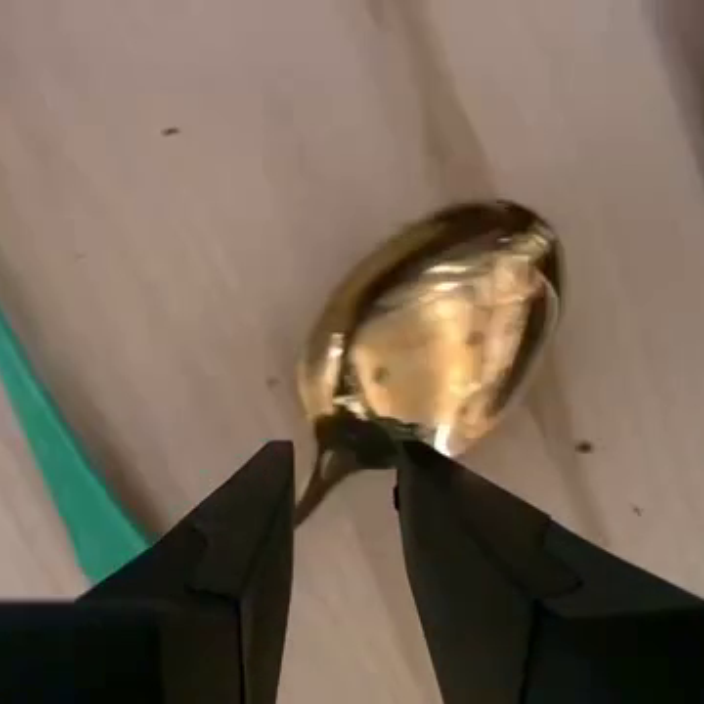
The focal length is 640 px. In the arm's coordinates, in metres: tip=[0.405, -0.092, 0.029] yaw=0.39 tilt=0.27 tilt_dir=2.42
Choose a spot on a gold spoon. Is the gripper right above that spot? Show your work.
Gold spoon: pixel (437, 337)
Spot straight below the gripper: (360, 447)
Offset right in the image ~ 0.014 m
Offset up in the image ~ 0.023 m
Image right, in the arm's axes = (cos(yaw), sin(yaw)) = (cos(0.39), sin(0.39)) = (0.925, 0.380)
Image up, in the arm's axes = (-sin(yaw), cos(yaw)) = (-0.380, 0.925)
Move = offset right * image right + offset up * image up = 0.014 * (0.925, 0.380) + 0.023 * (-0.380, 0.925) = (0.004, 0.027) m
Target = tip + move = (0.405, -0.092) + (0.004, 0.027) = (0.409, -0.065) m
Length of the move = sqrt(0.004**2 + 0.027**2) = 0.027 m
Lined up (within 0.02 m)? 0.027 >= 0.02, so no
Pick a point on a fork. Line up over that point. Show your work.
Fork: pixel (16, 380)
Spot straight below the gripper: (360, 447)
Offset right in the image ~ -0.079 m
Offset up in the image ~ 0.011 m
Image right, in the arm's axes = (cos(yaw), sin(yaw)) = (cos(0.39), sin(0.39)) = (0.925, 0.380)
Image up, in the arm's axes = (-sin(yaw), cos(yaw)) = (-0.380, 0.925)
Move = offset right * image right + offset up * image up = -0.079 * (0.925, 0.380) + 0.011 * (-0.380, 0.925) = (-0.077, -0.020) m
Target = tip + move = (0.405, -0.092) + (-0.077, -0.020) = (0.328, -0.112) m
Length of the move = sqrt((-0.077)**2 + (-0.020)**2) = 0.080 m
Lined up before the move (within 0.02 m)? 0.080 >= 0.02, so no
